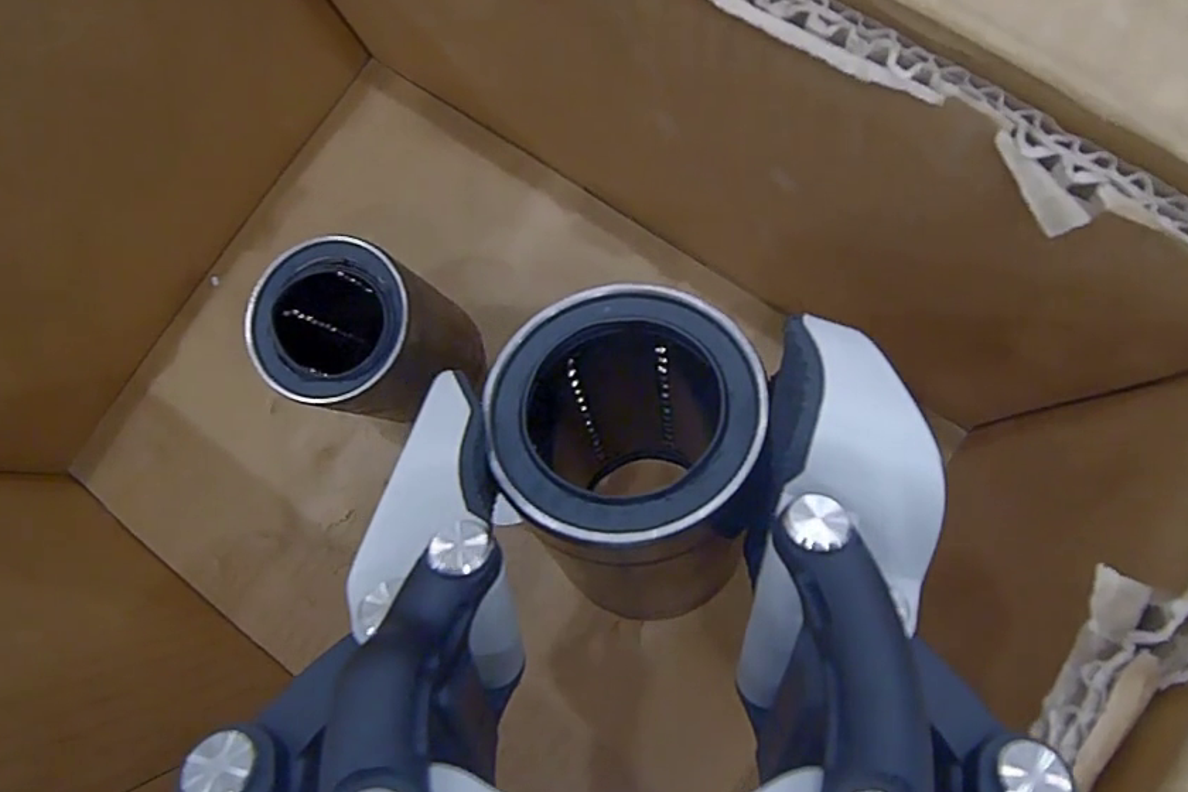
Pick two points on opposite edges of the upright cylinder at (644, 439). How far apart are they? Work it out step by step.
Physical size: about 4.7 cm
Edges: (533, 527), (755, 352)
Size in pixels = sqrt((755 - 533)^2 + (527 - 352)^2) = 283 px
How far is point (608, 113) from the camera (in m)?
0.190
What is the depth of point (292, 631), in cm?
24.5
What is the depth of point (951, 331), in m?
0.178
